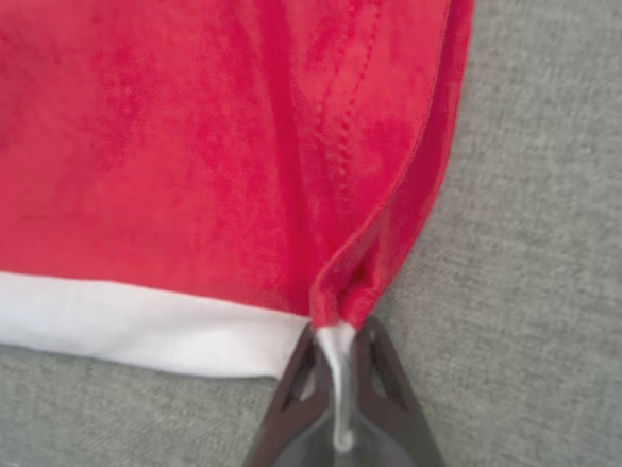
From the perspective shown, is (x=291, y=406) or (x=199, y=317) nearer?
(x=291, y=406)

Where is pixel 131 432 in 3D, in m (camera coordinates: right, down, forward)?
(-0.035, 0.039, 0.100)

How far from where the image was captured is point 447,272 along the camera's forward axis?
3.34 inches

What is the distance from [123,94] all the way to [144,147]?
0.49 inches

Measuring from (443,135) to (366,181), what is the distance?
0.048ft

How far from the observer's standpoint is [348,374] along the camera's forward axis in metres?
0.079

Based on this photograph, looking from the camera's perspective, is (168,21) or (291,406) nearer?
(291,406)

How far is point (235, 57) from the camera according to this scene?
10.6 cm

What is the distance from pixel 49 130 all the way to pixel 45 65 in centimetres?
1.4

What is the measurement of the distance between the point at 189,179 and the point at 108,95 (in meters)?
0.026

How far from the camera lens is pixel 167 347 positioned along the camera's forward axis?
3.94 inches

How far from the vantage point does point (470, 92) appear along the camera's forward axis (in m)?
0.092

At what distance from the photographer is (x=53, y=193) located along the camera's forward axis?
0.114 m

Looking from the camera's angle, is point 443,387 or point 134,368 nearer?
point 443,387

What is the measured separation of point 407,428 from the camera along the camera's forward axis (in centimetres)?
6.8

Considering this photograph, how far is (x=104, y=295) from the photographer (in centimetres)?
10.6

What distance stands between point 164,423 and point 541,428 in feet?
0.219

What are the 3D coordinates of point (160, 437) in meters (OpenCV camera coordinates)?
(-0.029, 0.039, 0.097)

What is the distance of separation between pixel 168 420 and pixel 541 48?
94 mm

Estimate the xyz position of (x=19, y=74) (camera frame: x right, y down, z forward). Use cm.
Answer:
(-6.2, -3.3, 11.6)

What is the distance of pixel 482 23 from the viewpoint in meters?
0.095
